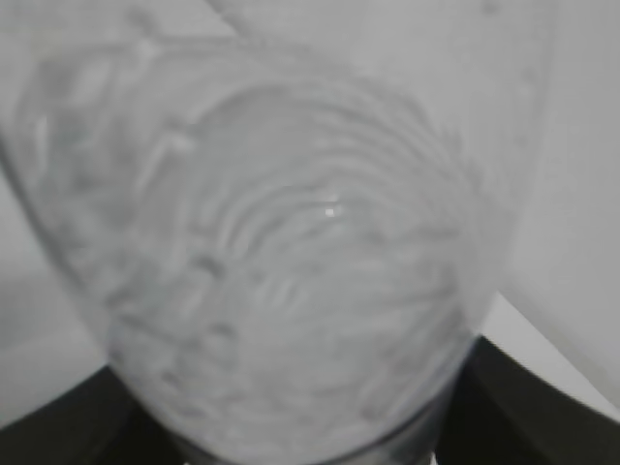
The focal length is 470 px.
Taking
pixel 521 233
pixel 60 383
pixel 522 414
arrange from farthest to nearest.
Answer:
1. pixel 521 233
2. pixel 60 383
3. pixel 522 414

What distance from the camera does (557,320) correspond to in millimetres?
372

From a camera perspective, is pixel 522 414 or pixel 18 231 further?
pixel 18 231

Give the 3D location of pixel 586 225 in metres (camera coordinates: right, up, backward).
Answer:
(0.191, -0.007, -0.333)

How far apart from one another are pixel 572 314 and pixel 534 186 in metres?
0.10

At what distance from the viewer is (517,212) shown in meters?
0.37

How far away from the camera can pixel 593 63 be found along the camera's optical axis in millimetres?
300

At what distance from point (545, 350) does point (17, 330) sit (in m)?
0.37

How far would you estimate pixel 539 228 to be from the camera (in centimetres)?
36.2

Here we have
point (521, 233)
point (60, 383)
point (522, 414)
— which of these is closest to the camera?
point (522, 414)

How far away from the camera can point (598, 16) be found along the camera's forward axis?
288 mm

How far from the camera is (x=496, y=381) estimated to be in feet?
0.25

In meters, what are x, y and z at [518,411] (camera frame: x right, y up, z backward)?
(0.029, -0.028, -0.068)

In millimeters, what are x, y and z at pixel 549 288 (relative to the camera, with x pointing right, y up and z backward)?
(183, -56, -369)

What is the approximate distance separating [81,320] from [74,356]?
0.079 ft

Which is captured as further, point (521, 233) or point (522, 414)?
point (521, 233)

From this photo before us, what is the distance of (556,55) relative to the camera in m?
0.32

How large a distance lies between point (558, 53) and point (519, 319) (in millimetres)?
207

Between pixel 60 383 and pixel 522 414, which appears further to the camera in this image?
pixel 60 383

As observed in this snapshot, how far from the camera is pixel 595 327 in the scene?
0.35 meters

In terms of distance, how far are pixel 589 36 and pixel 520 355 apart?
0.23 meters

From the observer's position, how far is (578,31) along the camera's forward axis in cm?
30.0
